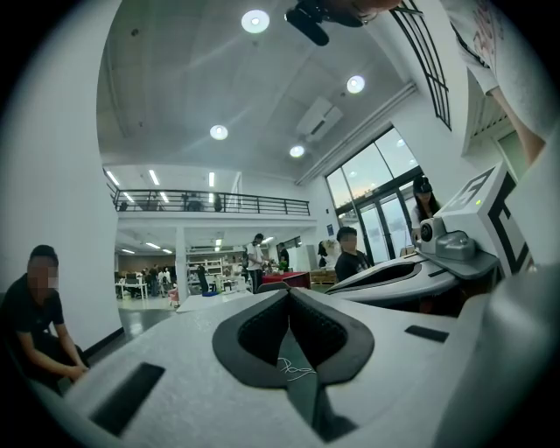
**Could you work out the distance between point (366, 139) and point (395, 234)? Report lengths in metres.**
My estimate is 3.264 metres.

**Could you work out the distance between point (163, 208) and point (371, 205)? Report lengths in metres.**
My estimate is 6.987 metres.

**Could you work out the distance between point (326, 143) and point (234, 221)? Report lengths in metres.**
My estimate is 4.583 metres.

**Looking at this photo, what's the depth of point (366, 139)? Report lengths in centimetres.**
364.4 centimetres or so.

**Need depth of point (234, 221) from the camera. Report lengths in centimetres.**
It's roughly 417.3 centimetres from the lens.

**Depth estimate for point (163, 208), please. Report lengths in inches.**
Roughly 135.6 inches from the viewpoint.

